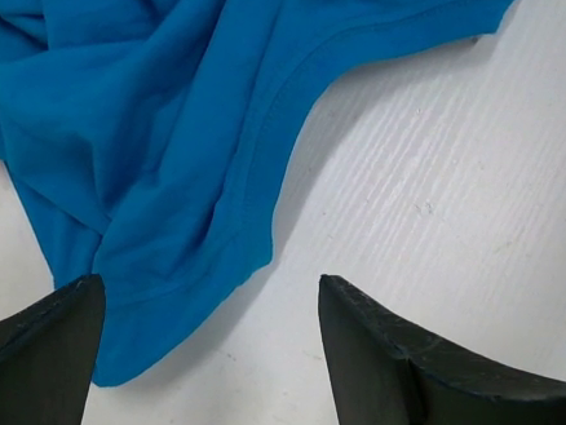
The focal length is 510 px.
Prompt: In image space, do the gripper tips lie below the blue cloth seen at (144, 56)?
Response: Yes.

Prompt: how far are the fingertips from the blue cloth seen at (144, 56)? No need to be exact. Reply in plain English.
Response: About 5 inches straight-line.

